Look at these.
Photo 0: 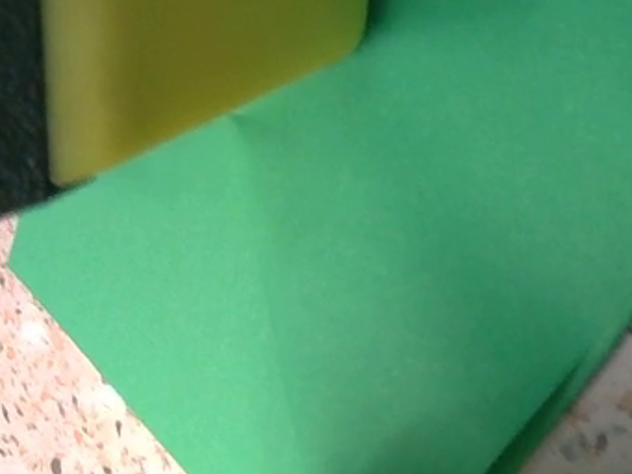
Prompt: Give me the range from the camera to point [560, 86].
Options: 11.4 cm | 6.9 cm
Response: 6.9 cm

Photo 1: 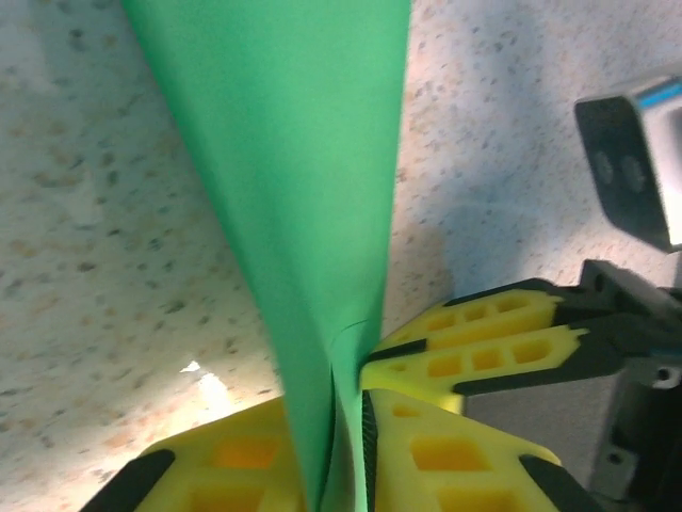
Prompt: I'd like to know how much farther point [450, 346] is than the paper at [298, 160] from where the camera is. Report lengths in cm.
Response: 2.5 cm.

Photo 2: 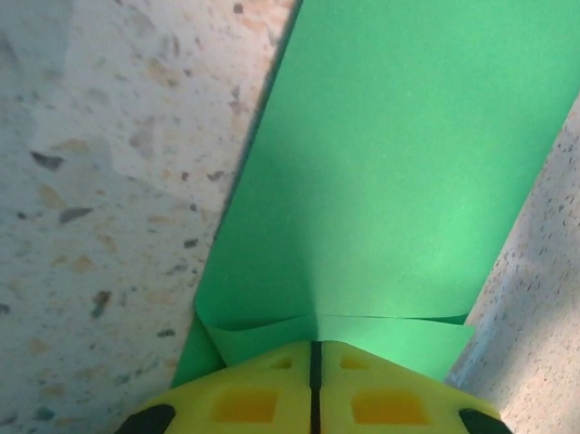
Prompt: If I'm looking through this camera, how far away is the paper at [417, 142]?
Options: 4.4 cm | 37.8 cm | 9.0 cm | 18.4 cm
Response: 9.0 cm

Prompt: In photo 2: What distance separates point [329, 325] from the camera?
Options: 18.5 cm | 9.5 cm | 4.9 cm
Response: 9.5 cm

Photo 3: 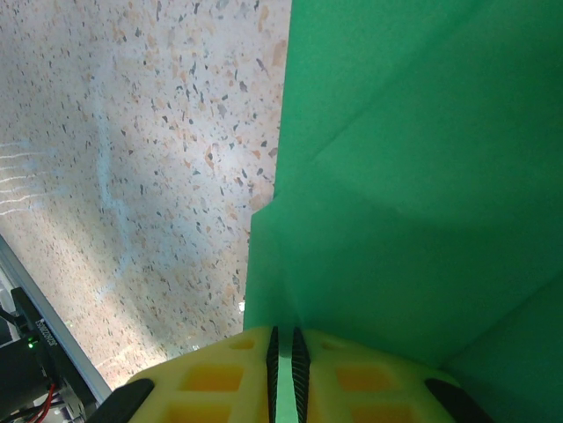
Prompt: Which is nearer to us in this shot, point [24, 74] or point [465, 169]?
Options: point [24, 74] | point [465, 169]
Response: point [465, 169]

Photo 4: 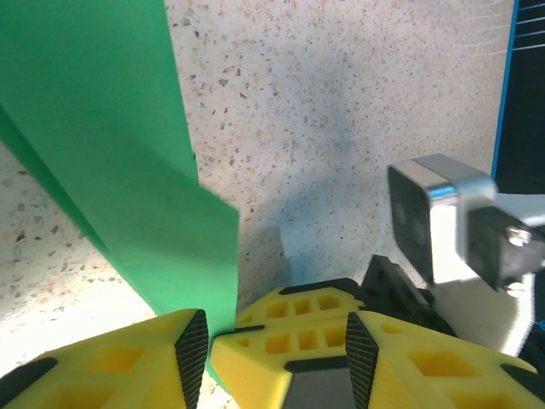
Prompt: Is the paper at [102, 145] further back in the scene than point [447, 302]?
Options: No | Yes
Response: No

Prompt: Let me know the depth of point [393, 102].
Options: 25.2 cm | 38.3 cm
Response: 25.2 cm

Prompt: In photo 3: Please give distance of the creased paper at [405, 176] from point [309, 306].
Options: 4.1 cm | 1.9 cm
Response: 4.1 cm

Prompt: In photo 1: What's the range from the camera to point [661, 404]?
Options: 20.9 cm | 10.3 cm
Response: 10.3 cm

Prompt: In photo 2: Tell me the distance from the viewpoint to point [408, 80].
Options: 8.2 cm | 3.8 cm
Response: 8.2 cm

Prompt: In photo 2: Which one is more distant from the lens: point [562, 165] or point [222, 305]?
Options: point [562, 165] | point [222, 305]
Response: point [562, 165]

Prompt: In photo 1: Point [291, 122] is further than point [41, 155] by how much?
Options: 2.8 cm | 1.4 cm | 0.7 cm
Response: 2.8 cm

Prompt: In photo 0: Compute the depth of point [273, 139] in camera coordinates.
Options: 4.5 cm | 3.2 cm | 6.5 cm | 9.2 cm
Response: 9.2 cm

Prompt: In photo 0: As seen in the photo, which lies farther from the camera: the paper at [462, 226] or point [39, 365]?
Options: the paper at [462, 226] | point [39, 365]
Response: point [39, 365]

